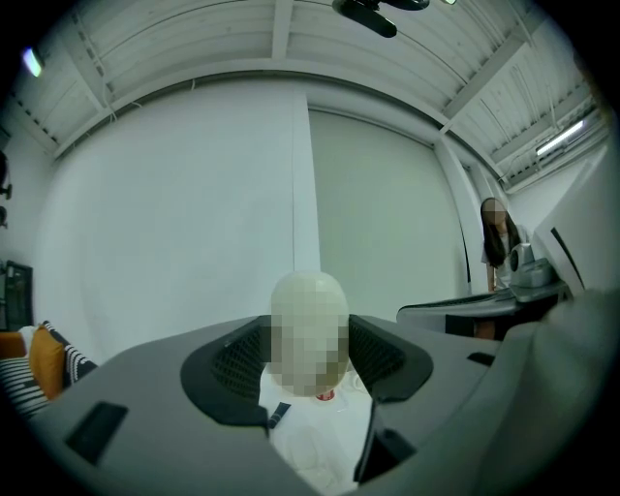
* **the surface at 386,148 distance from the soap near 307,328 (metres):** 1.566
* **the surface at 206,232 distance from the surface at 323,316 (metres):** 0.602
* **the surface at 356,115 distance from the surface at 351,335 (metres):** 1.767
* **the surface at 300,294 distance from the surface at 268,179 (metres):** 0.635
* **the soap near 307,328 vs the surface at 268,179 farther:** surface at 268,179
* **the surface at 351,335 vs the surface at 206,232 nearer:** surface at 351,335
